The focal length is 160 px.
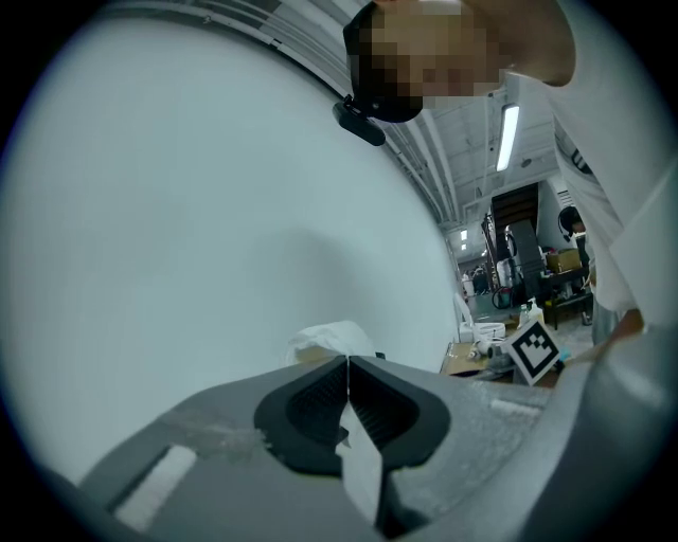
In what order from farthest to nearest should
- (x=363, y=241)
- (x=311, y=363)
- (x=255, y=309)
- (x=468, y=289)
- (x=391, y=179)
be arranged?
(x=468, y=289) → (x=391, y=179) → (x=363, y=241) → (x=255, y=309) → (x=311, y=363)

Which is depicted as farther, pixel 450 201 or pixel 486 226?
pixel 486 226

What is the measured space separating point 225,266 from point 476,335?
1.727 meters

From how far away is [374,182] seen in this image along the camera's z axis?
77.4 centimetres

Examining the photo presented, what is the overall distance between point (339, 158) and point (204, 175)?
1.696 feet

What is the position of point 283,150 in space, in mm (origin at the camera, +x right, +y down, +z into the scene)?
(-146, -308, 336)

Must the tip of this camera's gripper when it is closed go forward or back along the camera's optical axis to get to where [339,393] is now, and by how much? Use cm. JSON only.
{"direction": "back", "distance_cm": 2.0}

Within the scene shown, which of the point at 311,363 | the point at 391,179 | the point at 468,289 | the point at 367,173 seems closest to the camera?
the point at 311,363

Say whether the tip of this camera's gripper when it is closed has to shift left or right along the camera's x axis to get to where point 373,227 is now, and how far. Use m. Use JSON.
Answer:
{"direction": "right", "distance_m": 0.117}

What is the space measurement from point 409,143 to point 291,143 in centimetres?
176.0

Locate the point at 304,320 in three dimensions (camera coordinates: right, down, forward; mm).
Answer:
(-65, 86, 274)

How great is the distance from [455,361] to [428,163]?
2106 mm

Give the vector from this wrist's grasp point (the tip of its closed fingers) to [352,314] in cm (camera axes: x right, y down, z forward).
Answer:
(1.8, 4.8, 25.9)

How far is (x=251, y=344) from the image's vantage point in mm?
197

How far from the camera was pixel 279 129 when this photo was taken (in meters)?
0.343

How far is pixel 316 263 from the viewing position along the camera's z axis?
329mm

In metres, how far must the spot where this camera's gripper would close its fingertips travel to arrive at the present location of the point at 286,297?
0.180

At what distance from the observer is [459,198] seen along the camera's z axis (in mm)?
2762

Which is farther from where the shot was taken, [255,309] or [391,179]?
[391,179]

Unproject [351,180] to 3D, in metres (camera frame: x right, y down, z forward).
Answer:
(0.039, -0.357, 0.571)

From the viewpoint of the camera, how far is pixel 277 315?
239 millimetres

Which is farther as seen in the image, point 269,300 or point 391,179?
point 391,179

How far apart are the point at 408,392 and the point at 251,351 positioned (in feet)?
0.712

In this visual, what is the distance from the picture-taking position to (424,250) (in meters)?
1.239

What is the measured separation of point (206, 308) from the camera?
0.167 metres

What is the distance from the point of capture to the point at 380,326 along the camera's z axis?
1.478ft

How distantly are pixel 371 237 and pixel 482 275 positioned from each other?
20.181 feet
